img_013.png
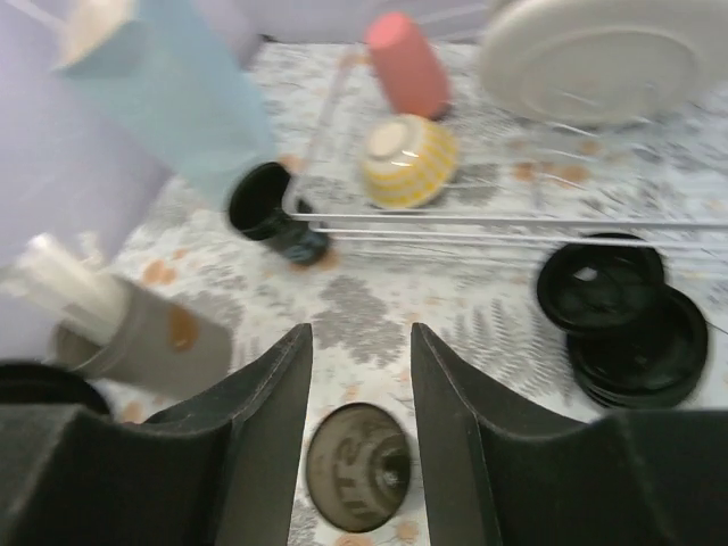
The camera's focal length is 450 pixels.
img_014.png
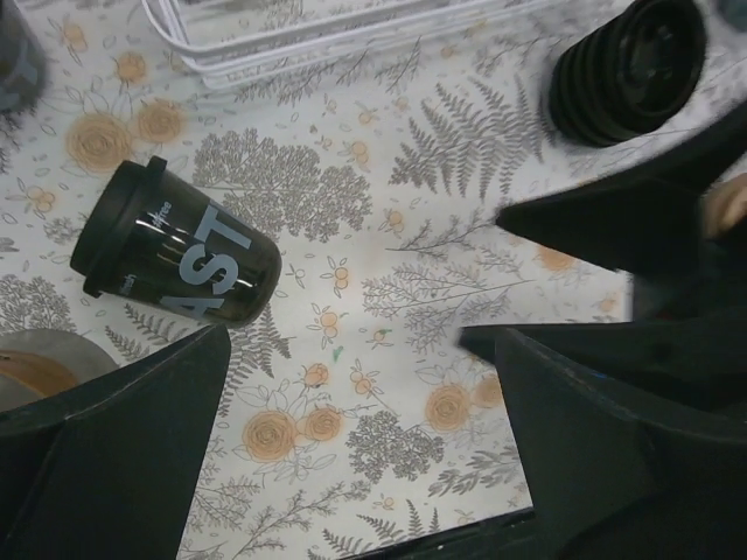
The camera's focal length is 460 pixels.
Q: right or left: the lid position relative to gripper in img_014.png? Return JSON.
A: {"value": "left"}
